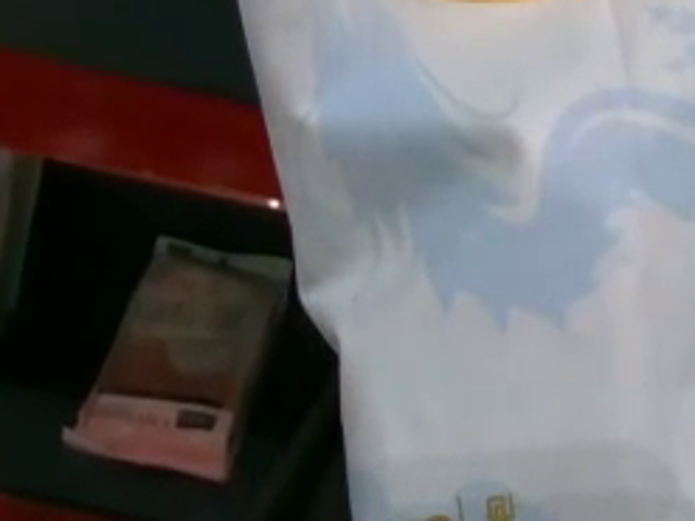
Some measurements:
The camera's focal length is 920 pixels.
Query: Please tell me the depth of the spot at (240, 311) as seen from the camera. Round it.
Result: 0.82 metres
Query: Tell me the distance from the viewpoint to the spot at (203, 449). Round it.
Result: 0.75 metres
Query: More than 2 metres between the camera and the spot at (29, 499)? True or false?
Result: false
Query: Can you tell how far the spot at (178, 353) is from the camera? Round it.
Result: 0.80 metres
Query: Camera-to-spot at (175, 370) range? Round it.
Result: 0.79 metres
